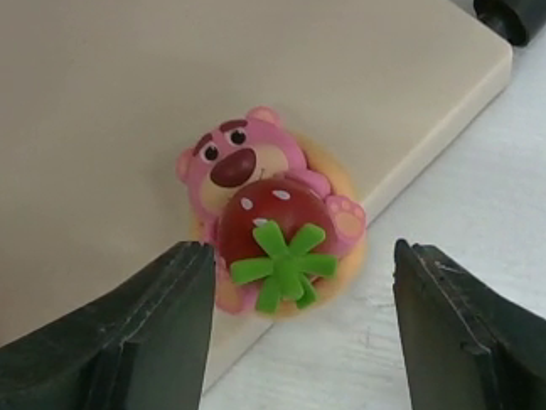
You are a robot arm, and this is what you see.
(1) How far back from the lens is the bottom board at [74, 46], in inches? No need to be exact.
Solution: 10 in
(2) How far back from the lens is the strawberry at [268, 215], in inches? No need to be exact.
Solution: 7 in
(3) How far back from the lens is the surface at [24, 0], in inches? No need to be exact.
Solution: 10 in
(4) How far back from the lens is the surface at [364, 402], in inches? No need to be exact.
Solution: 9 in
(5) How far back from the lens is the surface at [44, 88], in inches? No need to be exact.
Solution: 10 in
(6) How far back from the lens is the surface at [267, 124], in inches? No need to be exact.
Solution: 8 in
